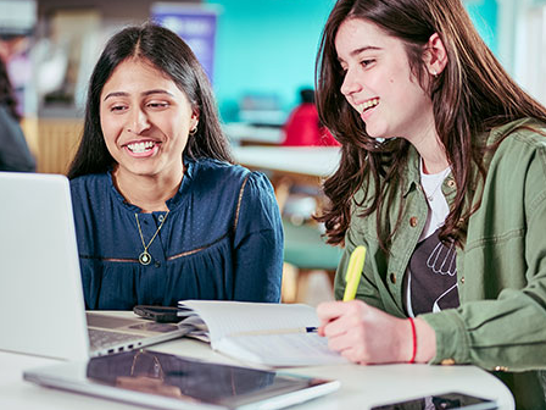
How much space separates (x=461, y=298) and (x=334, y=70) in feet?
1.69

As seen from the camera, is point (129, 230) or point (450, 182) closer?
point (450, 182)

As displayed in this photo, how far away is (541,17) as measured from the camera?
12092 millimetres

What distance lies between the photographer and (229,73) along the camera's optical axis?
1342 centimetres

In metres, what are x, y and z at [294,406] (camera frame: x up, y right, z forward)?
(-0.24, 0.02, 1.11)

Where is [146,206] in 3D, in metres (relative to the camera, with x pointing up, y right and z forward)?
(0.00, -0.27, 1.97)

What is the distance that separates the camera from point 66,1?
1310cm

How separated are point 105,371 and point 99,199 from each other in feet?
2.78

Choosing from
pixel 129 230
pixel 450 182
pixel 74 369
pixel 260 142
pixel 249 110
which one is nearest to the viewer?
pixel 74 369

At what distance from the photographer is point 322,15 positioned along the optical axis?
1349 cm

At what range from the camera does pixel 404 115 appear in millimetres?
1604

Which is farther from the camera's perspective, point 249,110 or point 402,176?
point 249,110

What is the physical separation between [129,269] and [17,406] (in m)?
0.82

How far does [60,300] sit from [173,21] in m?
9.67

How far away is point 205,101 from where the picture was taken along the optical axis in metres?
2.07

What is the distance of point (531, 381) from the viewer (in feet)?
4.69

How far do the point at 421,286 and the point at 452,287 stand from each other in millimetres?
56

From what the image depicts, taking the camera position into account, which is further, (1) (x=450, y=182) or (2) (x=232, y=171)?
(2) (x=232, y=171)

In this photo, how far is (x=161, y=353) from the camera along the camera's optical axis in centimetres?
129

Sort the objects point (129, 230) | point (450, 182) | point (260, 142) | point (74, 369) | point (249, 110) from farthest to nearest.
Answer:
1. point (249, 110)
2. point (260, 142)
3. point (129, 230)
4. point (450, 182)
5. point (74, 369)

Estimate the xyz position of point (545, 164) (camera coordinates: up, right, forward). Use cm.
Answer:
(6, 39, 140)

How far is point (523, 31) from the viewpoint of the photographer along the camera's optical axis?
41.5 ft

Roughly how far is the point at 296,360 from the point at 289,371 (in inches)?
1.1
